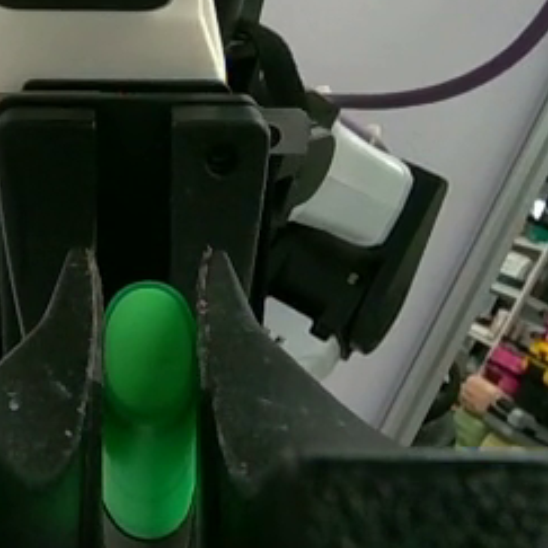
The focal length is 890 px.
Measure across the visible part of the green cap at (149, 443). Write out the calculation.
Physical span: about 4.1 cm
Edge pixels: (149, 283), (149, 537)
Span in the image = 537 - 283 = 254 px
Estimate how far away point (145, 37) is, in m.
0.205
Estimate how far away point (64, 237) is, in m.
0.190
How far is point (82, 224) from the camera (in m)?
0.190
